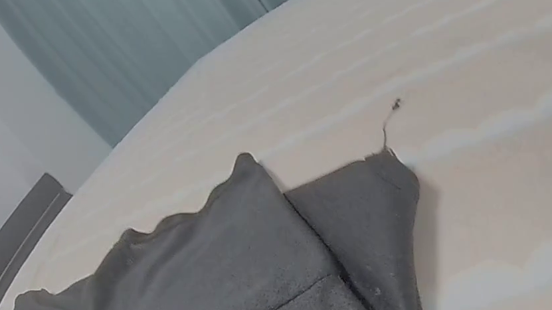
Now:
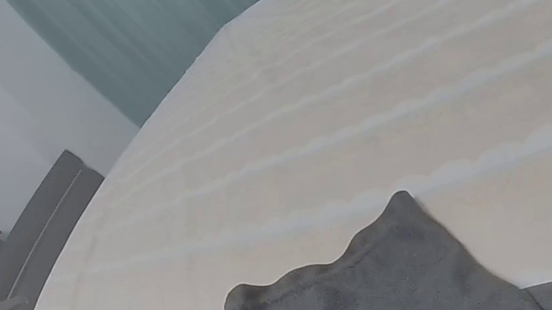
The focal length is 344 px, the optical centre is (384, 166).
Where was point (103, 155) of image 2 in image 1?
[78, 176]
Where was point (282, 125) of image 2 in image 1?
[206, 128]
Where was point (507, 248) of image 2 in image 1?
[294, 181]
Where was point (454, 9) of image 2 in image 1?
[345, 31]
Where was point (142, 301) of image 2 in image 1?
[79, 267]
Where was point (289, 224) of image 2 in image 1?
[184, 191]
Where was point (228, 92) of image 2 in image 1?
[182, 111]
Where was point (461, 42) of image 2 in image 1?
[336, 53]
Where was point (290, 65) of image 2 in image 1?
[228, 85]
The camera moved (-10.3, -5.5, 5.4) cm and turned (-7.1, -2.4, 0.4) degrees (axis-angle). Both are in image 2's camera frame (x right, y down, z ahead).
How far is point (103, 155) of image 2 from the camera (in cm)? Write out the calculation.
In image 1: (78, 176)
Lens distortion: too large to triangulate
Depth ≈ 188.2 cm
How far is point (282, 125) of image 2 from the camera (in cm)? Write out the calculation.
In image 1: (206, 128)
Lens distortion: too large to triangulate
Depth ≈ 35.6 cm
